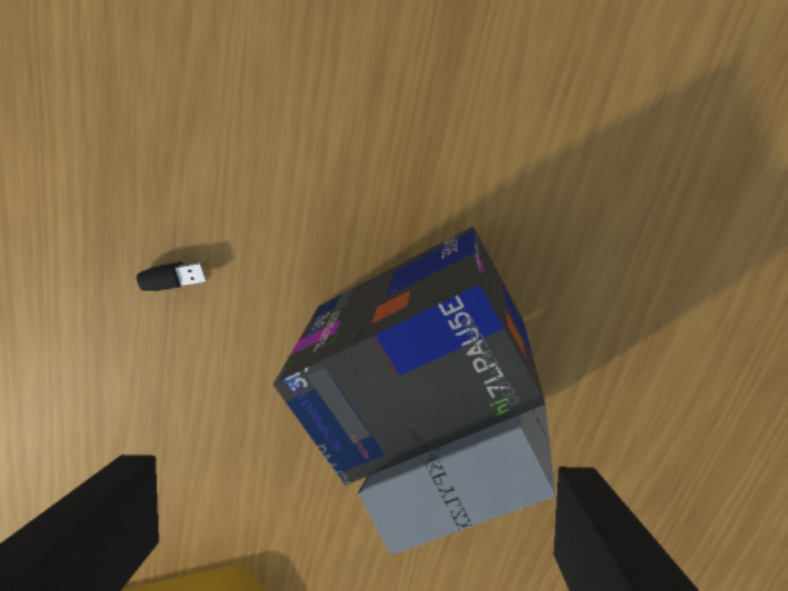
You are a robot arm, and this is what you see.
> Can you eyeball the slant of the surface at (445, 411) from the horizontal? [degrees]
~0°.
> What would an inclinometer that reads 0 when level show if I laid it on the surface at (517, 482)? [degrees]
~14°.
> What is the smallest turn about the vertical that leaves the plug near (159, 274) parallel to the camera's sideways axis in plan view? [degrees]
~11°.
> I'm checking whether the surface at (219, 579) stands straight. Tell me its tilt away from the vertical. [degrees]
~0°.
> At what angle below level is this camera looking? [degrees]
~67°.
